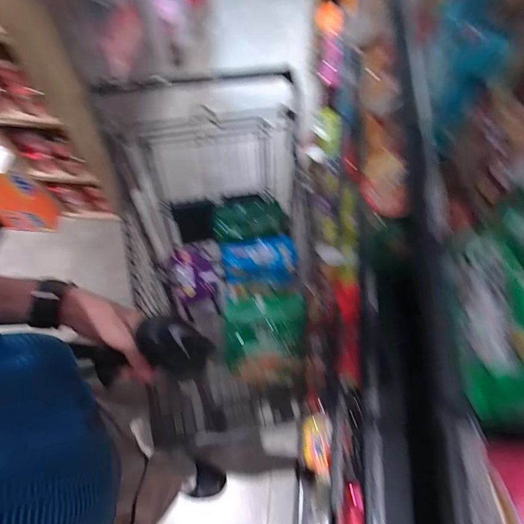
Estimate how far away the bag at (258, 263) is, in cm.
88.7
